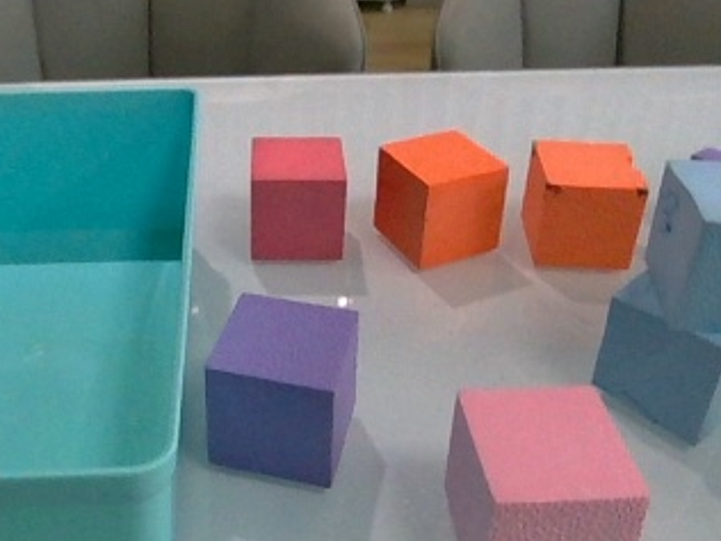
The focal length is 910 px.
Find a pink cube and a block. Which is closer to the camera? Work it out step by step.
Pink cube: at (297, 172), depth: about 55.6 cm
Block: at (546, 482), depth: about 33.8 cm
Comparison: 33.8 < 55.6
Closer: block
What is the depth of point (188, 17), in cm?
104.1
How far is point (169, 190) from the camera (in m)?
0.584
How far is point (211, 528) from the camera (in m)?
0.400
